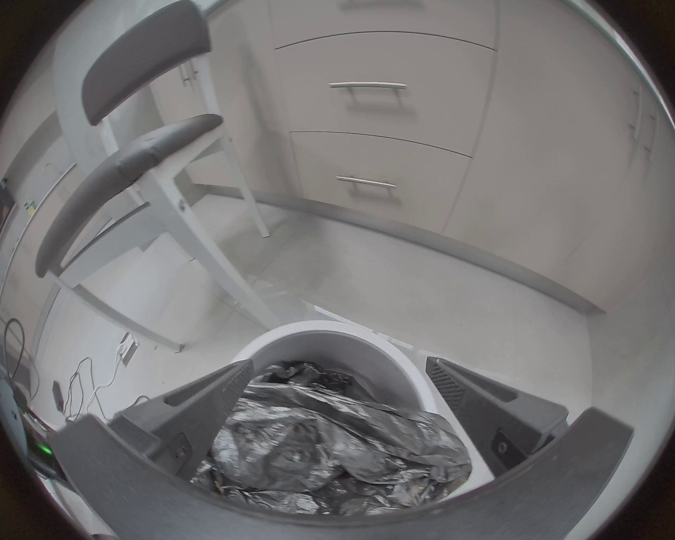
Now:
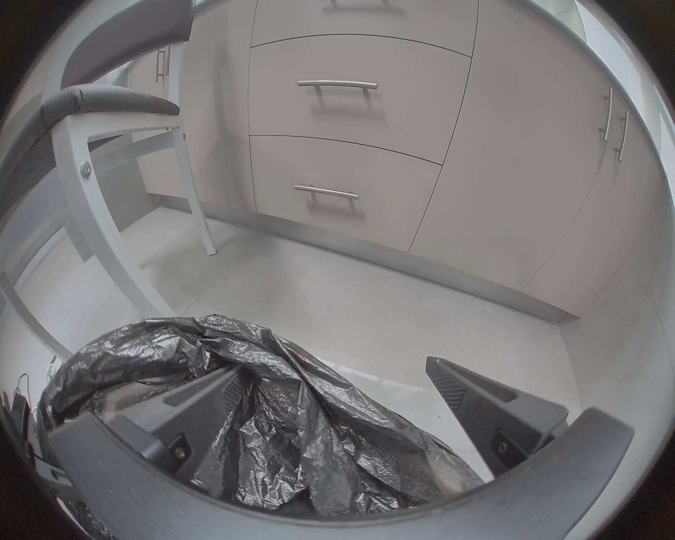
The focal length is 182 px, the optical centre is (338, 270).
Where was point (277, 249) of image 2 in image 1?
[323, 229]
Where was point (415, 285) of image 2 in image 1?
[449, 263]
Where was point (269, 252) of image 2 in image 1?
[317, 233]
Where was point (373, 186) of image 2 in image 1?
[408, 176]
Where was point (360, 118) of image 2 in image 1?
[393, 114]
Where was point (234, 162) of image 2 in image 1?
[279, 156]
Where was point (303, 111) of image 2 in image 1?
[339, 110]
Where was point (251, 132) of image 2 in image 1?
[292, 129]
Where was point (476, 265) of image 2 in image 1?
[505, 249]
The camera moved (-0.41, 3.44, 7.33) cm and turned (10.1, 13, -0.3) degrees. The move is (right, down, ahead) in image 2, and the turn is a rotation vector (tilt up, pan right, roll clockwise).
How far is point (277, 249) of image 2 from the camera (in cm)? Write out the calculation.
Same point in image 1: (323, 229)
Lens distortion: small
With the camera's turn undone = (323, 229) rotated by (-10.1, -13, 0.3) degrees = (281, 261)
Shift in y = 261 - 249 = 12 px
Pixels from centre = 261 - 270 = -9 px
Depth = (focal length × move down - pixels from centre × move ahead) / shift = (182 × 3.44 - (-9) × 7.33) / 12 = (626.08 - (-65.97)) / 12 = 692.05 / 12 = 57.7 cm
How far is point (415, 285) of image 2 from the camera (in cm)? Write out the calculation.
Same point in image 1: (449, 263)
Lens distortion: too large to triangulate
Depth by eye ≈ 52.9 cm
